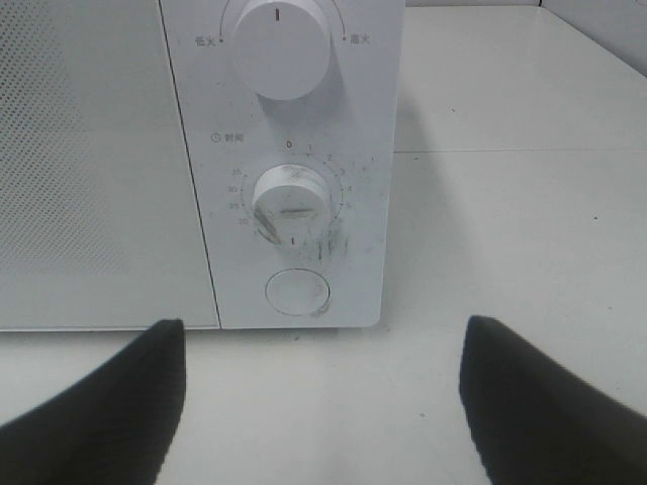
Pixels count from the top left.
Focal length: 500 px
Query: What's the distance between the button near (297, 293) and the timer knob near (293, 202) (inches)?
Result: 2.9 in
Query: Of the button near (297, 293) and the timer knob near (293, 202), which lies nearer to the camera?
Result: The timer knob
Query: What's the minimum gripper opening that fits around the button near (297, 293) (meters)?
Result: 0.035 m
